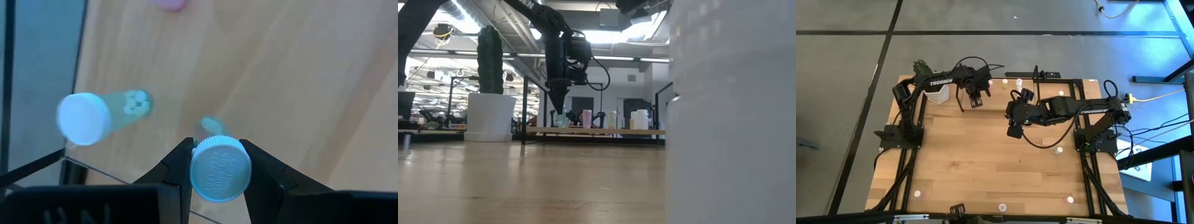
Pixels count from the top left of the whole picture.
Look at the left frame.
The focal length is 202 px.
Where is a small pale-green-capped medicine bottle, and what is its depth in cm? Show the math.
Position in the image: (220, 169)
Edges: (191, 159), (250, 159)
Size in pixels = 250 − 191 = 59 px
Real size ≈ 2.4 cm
Distance from the camera = focal length × real size ÷ size in pixels = 202 × 2.4 ÷ 59 = 8.2 cm
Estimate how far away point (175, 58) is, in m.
0.143
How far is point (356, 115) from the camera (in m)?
0.168
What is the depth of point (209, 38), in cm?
13.6
